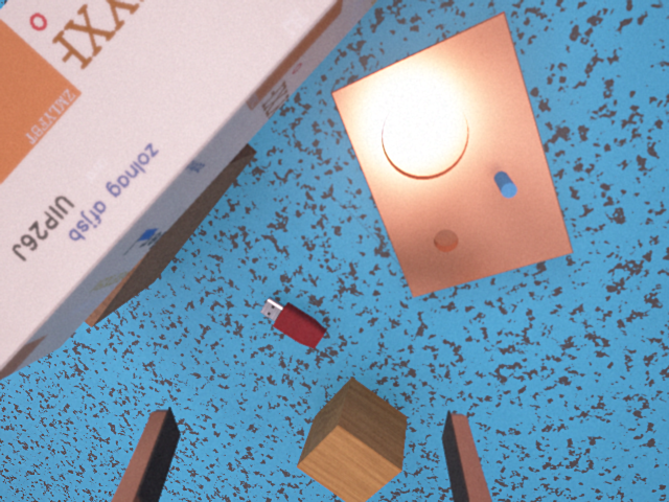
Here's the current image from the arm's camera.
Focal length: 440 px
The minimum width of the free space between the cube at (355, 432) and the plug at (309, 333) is 2.0cm.
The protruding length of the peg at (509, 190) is 1.6cm.
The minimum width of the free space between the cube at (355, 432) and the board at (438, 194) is 4.7cm.
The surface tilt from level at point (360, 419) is 90°.
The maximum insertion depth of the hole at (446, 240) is 0.6cm.
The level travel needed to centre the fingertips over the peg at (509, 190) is 8.4cm.
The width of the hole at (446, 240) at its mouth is 0.8cm.
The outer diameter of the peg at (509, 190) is 0.4cm.
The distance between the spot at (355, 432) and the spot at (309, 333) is 3.9cm.
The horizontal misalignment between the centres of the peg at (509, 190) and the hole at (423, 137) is 2.6cm.
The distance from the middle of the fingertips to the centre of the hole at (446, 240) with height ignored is 5.8cm.
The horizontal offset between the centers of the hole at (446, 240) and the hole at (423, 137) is 3.3cm.
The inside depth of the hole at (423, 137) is 0.6cm.
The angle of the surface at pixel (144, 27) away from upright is 68°.
